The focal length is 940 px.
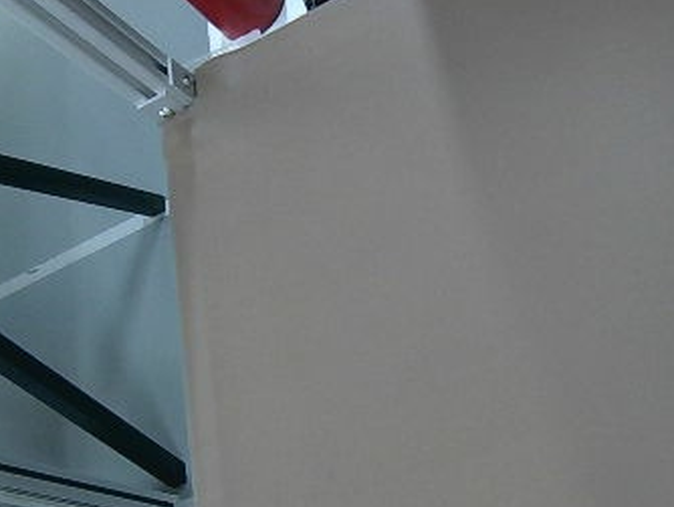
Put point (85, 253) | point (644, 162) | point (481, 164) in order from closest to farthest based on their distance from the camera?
1. point (644, 162)
2. point (481, 164)
3. point (85, 253)

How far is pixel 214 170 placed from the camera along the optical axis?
0.658 m

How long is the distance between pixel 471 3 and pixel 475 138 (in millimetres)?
93

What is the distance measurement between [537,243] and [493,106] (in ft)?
0.315

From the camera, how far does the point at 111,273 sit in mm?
1991

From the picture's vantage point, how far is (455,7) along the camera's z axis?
0.599 metres

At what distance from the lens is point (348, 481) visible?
1.696ft

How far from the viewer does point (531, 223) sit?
0.522m

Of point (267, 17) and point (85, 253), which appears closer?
point (267, 17)

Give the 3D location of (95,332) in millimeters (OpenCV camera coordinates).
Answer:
(-489, 162, 1945)

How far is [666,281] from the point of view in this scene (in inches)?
18.39

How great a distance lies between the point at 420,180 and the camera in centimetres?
57.2

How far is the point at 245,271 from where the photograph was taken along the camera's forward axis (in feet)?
2.020

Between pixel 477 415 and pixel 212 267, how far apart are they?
0.223m

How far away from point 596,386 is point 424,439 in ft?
0.321

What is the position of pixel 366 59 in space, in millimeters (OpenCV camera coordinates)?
(20, -126, 622)

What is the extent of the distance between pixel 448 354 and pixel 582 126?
149 mm

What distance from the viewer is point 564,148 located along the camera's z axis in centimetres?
52.8

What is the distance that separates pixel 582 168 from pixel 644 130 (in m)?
0.039

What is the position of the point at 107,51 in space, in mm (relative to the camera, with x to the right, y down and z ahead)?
(-146, -128, 624)

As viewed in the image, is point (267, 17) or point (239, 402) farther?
point (267, 17)

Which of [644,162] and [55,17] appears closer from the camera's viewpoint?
[644,162]

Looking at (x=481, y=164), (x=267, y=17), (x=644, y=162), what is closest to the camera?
(x=644, y=162)
